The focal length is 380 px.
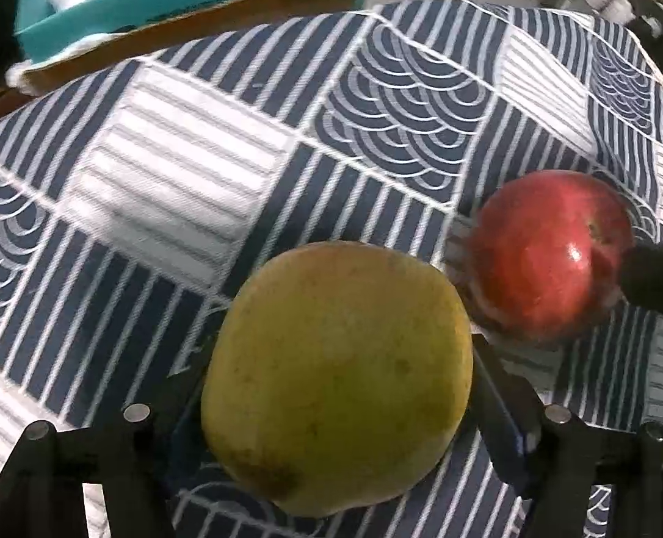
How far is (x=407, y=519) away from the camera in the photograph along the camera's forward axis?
11.8 cm

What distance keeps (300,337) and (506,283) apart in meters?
0.074

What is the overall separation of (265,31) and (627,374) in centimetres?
24.8

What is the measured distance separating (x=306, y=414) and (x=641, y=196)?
0.792 feet

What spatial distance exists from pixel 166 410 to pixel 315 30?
15.7 centimetres

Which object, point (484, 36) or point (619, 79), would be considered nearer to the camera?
point (484, 36)

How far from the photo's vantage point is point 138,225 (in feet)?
0.423

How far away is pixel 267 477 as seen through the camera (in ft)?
0.235

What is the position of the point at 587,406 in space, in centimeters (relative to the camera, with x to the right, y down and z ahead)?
(12.1, 6.9, 14.0)

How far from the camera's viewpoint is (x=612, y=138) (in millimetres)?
188

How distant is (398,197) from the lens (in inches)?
6.08

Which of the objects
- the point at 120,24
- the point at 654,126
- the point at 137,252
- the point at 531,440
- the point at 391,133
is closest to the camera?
the point at 531,440

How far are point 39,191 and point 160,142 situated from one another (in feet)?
0.191

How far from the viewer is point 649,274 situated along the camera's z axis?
0.074 m

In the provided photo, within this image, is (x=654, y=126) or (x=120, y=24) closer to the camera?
(x=654, y=126)

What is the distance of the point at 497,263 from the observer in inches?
4.53

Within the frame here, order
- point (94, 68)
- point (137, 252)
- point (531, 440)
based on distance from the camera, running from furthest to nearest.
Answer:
point (94, 68) → point (137, 252) → point (531, 440)

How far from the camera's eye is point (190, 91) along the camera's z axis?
0.133m

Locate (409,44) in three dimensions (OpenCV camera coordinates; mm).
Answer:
(37, -109, 155)

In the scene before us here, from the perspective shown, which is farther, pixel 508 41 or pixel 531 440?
pixel 508 41

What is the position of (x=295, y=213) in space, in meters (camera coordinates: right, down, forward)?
(-0.014, -0.022, 0.145)

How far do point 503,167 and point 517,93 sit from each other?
0.048m

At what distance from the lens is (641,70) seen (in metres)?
0.201
